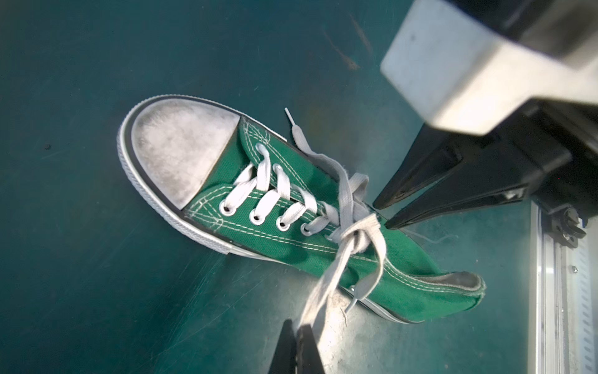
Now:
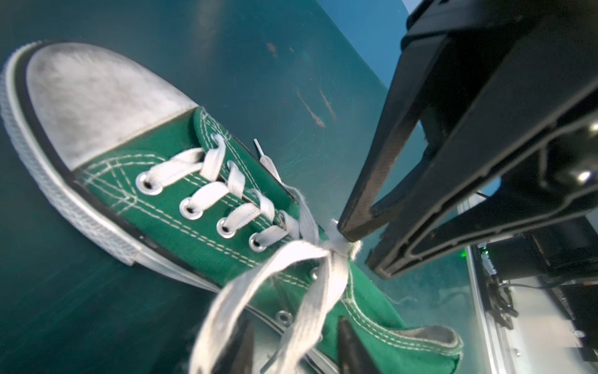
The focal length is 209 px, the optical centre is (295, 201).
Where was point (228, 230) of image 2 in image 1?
[284, 224]
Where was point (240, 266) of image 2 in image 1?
[298, 248]
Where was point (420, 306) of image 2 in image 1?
[462, 239]
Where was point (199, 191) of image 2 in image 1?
[260, 202]
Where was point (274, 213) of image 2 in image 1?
[317, 205]
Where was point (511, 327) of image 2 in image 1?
[575, 246]
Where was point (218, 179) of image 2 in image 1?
[270, 187]
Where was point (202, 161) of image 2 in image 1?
[255, 176]
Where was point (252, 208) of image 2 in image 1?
[299, 207]
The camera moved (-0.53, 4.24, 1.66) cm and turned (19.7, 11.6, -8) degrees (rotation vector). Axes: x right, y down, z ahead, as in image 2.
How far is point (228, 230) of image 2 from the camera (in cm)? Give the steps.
In image 1: (284, 224)
Lens distortion: small
With the camera's turn undone = (284, 224) rotated by (-19.7, -11.6, 8) degrees = (228, 300)
Parallax in y = 300 - 230 = 70 px
Pixels from centre = 300 - 201 = 99 px
Depth = (focal length × move down - pixels from centre × move ahead) / parallax = (209 × 4.24 - 99 × 1.66) / 70 = (886.16 - 164.34) / 70 = 721.82 / 70 = 10.3 cm
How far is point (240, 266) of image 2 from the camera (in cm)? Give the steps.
In image 1: (298, 248)
Lens distortion: small
With the camera's turn undone = (298, 248) rotated by (-19.7, -11.6, 8) degrees = (238, 332)
Parallax in y = 332 - 266 = 66 px
Pixels from centre = 332 - 201 = 131 px
Depth = (focal length × move down - pixels from centre × move ahead) / parallax = (209 × 4.24 - 131 × 1.66) / 66 = (886.16 - 217.46) / 66 = 668.7 / 66 = 10.1 cm
